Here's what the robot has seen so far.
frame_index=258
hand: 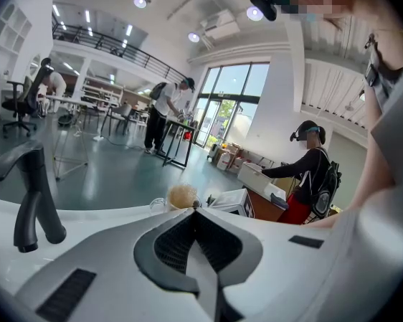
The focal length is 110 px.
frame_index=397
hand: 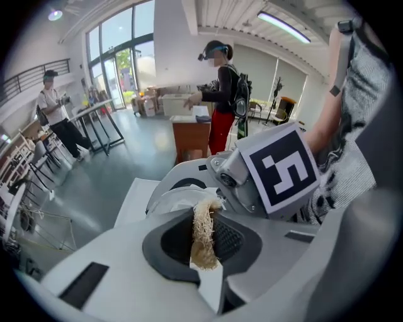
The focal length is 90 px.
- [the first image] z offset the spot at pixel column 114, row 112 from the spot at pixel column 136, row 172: 0.5 metres
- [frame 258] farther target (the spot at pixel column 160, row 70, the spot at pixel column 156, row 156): the spot at pixel column 160, row 70
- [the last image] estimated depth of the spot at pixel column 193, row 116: 1.0 metres
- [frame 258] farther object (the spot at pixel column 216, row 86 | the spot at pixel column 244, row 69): the spot at pixel column 216, row 86
